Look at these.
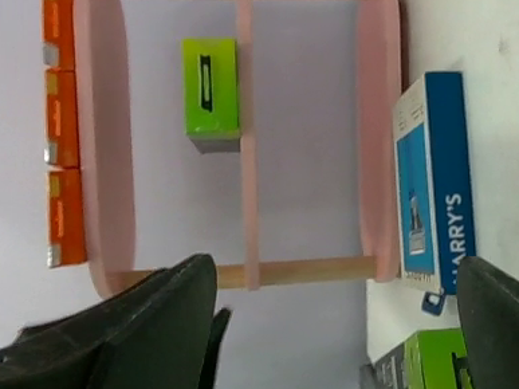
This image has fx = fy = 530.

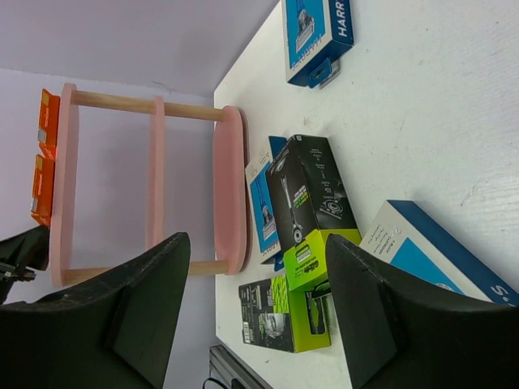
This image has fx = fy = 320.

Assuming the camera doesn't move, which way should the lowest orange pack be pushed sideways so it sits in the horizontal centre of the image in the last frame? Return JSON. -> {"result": "right"}
